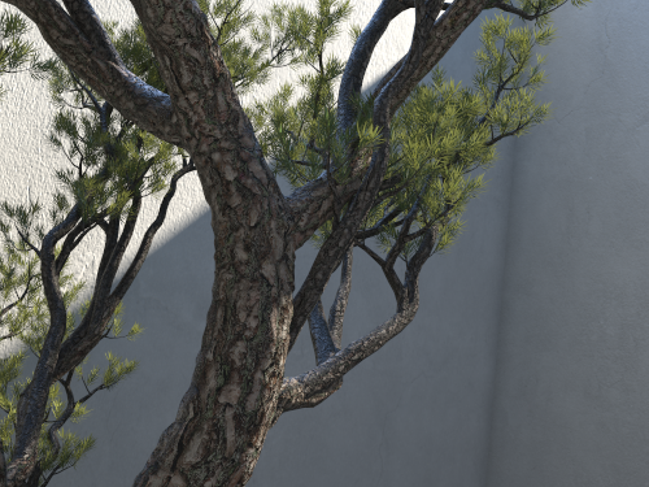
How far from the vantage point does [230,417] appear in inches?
61.9

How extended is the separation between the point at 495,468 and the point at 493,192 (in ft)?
3.79

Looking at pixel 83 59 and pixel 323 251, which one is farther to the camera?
pixel 83 59

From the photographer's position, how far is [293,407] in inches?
71.1

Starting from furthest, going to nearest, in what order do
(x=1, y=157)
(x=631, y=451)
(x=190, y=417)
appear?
1. (x=631, y=451)
2. (x=1, y=157)
3. (x=190, y=417)

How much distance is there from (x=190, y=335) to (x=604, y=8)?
2.24 m

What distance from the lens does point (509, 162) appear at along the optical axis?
493 centimetres

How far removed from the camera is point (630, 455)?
435cm

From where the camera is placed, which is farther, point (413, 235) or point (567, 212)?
point (567, 212)

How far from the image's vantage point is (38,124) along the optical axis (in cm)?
337

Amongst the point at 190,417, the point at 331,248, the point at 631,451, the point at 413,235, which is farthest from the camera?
the point at 631,451

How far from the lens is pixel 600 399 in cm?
448

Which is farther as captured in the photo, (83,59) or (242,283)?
(83,59)

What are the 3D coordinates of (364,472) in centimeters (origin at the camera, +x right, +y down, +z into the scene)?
(15, 86, 431)

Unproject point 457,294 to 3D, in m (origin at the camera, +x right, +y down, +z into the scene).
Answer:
(0.54, 0.21, 4.69)

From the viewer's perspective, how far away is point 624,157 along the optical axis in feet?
14.9

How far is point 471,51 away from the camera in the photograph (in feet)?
15.6

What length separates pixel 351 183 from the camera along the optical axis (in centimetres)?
180

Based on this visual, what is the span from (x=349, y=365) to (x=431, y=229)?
41 centimetres

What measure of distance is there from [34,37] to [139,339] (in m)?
0.98

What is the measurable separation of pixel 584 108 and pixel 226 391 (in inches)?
136

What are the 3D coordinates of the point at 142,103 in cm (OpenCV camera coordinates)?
(-29, -22, 181)

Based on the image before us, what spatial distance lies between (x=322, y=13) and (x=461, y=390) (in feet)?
8.53
